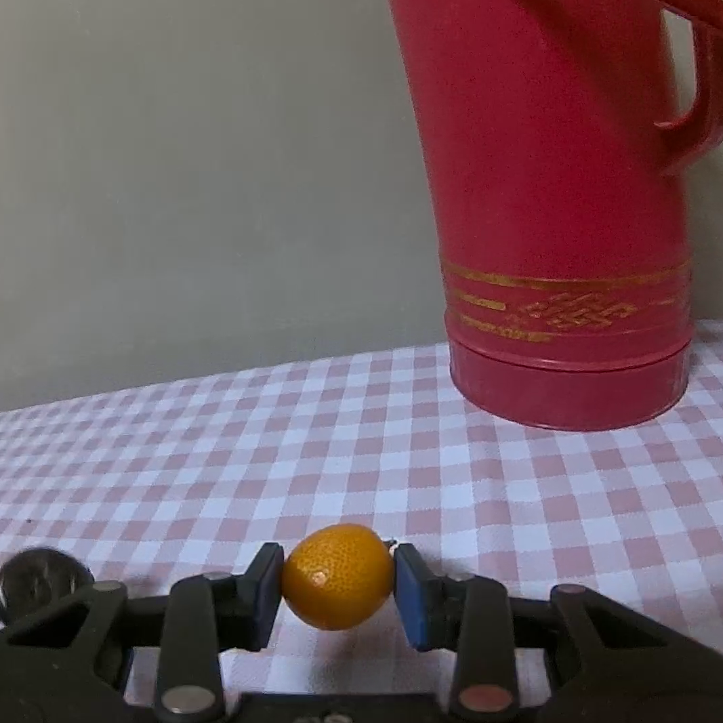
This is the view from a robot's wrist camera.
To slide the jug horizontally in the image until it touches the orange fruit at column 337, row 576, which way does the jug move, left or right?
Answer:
left
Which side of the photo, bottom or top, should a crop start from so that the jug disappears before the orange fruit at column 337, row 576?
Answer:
top
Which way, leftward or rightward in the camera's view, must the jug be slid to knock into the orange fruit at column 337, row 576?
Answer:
leftward
